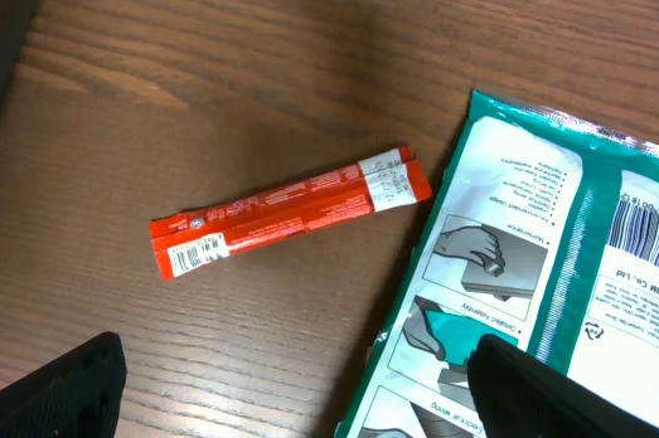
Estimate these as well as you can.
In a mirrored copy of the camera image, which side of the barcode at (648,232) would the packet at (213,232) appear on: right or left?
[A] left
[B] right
B
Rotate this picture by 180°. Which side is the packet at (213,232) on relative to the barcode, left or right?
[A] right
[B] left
A
